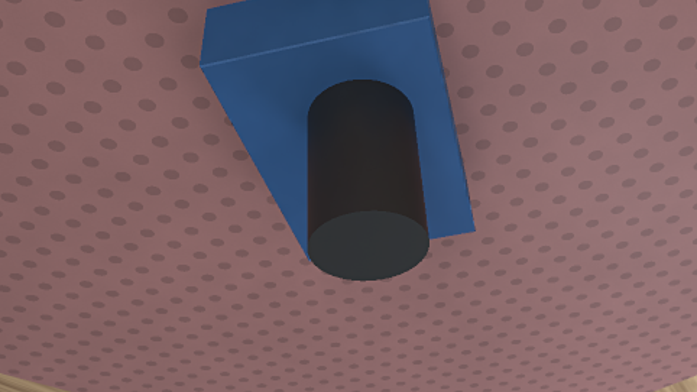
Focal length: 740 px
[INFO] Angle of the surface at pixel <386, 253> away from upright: 90°
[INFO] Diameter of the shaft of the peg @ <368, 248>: 0.034 metres
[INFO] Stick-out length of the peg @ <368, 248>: 0.049 metres
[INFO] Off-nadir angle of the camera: 51°
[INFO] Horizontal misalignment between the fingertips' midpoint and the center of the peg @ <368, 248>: 0.050 metres
